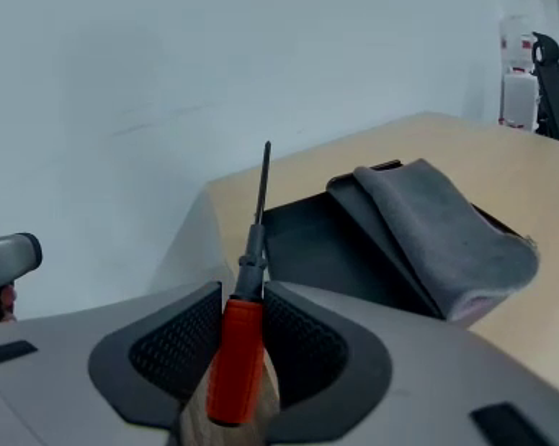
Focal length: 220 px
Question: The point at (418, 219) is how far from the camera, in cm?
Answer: 22.8 centimetres

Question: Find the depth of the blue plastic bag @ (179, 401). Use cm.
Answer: blue plastic bag not found

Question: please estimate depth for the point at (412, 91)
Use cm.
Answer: 74.6 centimetres

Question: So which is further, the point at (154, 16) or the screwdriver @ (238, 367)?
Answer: the point at (154, 16)

